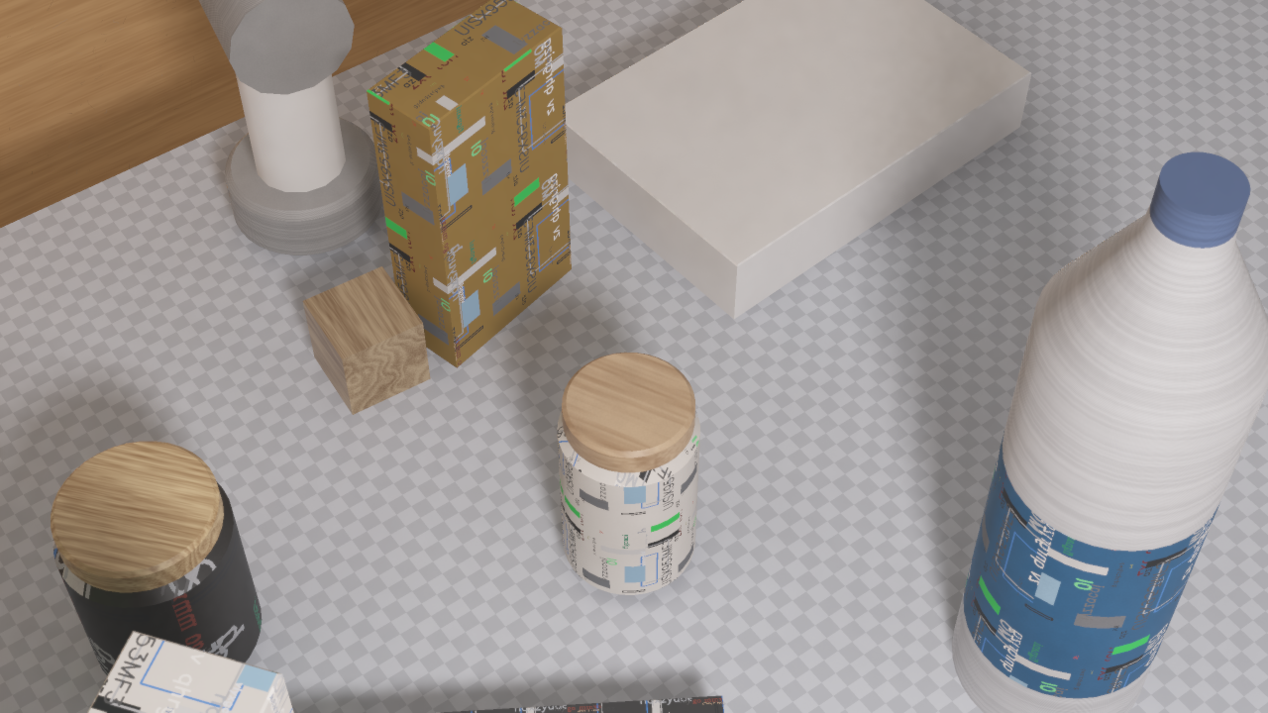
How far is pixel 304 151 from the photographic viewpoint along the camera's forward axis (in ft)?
3.247

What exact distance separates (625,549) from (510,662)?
0.253ft

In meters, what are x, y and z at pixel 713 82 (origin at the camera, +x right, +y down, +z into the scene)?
(0.045, -0.154, 1.054)

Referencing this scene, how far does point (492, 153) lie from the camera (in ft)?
2.948

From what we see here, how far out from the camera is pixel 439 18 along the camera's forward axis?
1.440 m

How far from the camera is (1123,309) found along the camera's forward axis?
25.75 inches

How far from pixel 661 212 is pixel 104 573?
1.196 ft

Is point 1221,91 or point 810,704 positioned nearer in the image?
point 810,704

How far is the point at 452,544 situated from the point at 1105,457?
1.144 feet

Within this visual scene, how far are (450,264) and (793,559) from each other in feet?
0.722

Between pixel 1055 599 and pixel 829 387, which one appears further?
pixel 829 387

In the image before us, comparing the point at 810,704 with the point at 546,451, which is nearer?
the point at 810,704

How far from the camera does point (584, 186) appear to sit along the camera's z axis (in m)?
1.055

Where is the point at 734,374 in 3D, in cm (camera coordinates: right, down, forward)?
(5.2, 1.0, 97.6)

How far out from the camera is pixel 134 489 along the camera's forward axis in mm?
801

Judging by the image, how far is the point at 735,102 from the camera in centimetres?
104.4

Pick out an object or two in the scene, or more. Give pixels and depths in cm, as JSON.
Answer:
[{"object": "box", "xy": [787, 134], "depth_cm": 102.8}]

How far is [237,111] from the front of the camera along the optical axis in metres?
1.376
